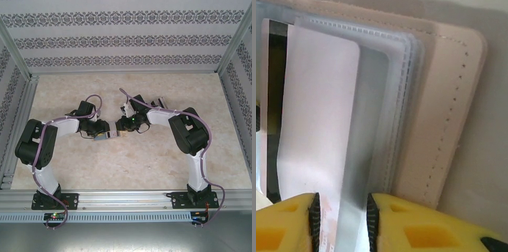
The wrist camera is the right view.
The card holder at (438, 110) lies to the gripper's right.
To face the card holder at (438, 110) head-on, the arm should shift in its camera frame up.
